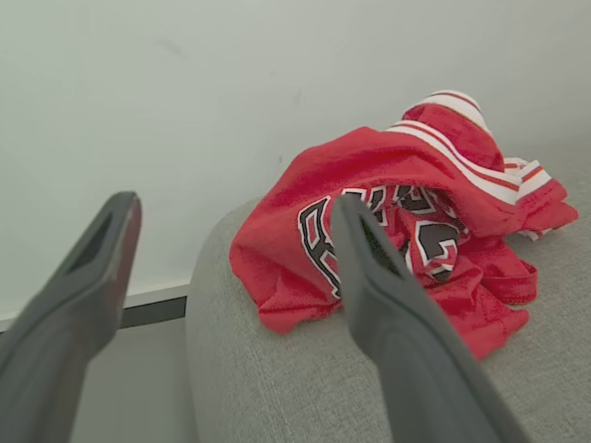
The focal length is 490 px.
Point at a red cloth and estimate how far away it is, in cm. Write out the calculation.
Position in the image: (449, 195)
Endpoints: (306, 151), (504, 342)
Span in the image = √((504 − 306)² + (342 − 151)²) = 275 px
Actual span ≈ 14.8 cm
Distance from the camera = focal length × actual span / span in the image = 490 × 14.8 / 275 = 26.4 cm
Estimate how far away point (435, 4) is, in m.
0.658
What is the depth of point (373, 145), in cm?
27.9
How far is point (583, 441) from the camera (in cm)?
20.6
